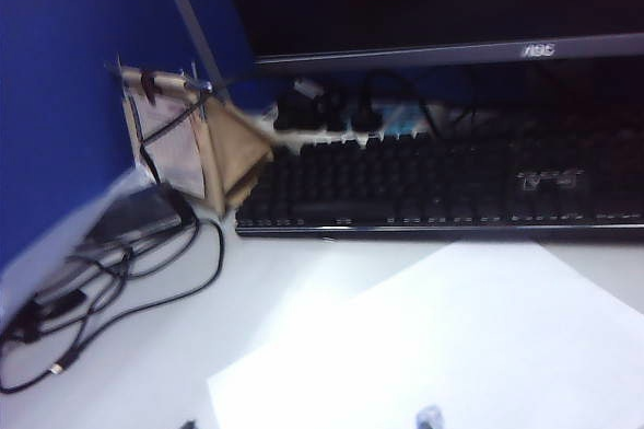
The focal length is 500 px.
Q: Is the gap between the gripper fingertips and the paper near (541, 371) larger than 380 mm, measured in a straight line? Return a boolean.
A: false
Q: If I nudge the gripper to the left, will it move away from the keyboard near (539, 174)? Return a boolean.
A: true
Q: When the paper near (541, 371) is moved to the keyboard near (539, 174), is the motion up or down in the image?
A: up
